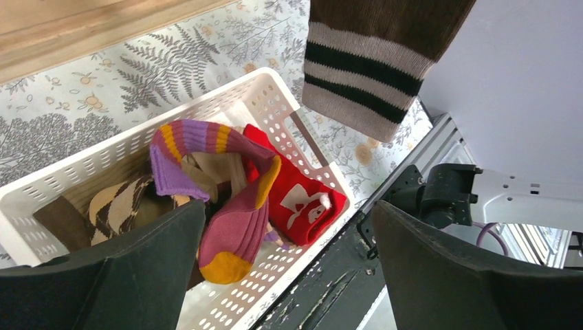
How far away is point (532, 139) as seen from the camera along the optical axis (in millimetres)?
618

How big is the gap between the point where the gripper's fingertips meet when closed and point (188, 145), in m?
0.182

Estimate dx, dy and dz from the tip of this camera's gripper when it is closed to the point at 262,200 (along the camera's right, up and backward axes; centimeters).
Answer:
(-2.6, -1.1, -12.2)

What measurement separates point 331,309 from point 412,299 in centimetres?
36.2

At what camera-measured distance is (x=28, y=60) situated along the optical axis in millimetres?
282

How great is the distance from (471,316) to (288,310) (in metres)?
0.367

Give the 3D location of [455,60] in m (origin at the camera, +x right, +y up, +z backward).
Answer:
(0.350, 0.233, -0.630)

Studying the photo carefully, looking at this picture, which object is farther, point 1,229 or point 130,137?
point 130,137

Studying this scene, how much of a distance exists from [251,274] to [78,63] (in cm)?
31.3

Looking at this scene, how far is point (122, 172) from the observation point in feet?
1.026

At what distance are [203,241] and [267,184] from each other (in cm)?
10.5

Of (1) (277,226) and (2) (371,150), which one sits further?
(2) (371,150)

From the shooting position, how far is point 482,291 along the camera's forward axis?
64 mm

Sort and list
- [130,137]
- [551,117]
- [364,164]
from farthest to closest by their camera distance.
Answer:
[551,117] → [364,164] → [130,137]

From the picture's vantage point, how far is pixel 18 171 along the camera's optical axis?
28.2cm

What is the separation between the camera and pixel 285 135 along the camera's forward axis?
39.9 cm

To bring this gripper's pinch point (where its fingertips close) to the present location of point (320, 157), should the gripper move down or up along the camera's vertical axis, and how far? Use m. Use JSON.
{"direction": "up", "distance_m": 0.033}

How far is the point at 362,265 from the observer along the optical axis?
1.543 ft

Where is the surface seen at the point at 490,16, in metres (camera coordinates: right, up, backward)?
(0.373, 0.287, -0.551)

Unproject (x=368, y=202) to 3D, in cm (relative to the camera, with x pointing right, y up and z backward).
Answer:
(13.0, -6.0, -51.3)

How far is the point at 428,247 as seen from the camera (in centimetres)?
8.8

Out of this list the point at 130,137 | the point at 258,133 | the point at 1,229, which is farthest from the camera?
the point at 258,133

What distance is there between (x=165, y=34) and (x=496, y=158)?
28.77 inches

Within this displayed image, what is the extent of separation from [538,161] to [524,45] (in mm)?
255

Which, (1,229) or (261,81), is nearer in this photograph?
(1,229)

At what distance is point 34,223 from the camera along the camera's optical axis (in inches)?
10.31

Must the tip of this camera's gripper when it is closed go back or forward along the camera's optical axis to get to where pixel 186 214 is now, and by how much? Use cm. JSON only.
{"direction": "back", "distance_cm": 2.6}
